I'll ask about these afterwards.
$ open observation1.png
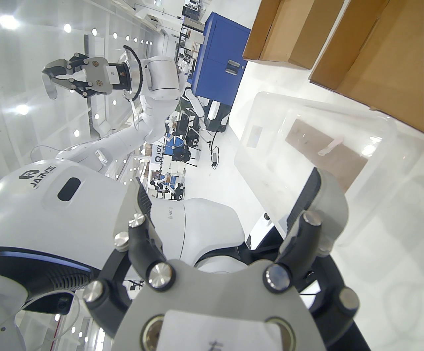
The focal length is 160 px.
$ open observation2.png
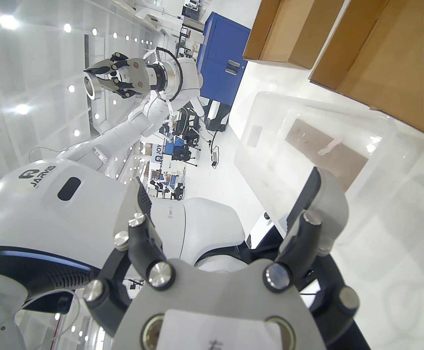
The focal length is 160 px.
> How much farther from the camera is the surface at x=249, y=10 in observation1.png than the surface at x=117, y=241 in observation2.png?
2.42 meters.
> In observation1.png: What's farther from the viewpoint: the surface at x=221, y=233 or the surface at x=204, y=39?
The surface at x=204, y=39.
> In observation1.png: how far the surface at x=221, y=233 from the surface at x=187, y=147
3.31 meters.
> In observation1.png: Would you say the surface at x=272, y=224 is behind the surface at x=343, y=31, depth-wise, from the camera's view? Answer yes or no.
Yes.
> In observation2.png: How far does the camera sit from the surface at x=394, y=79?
0.21 meters.
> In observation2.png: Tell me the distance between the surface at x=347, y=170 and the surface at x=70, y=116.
5.38 meters.
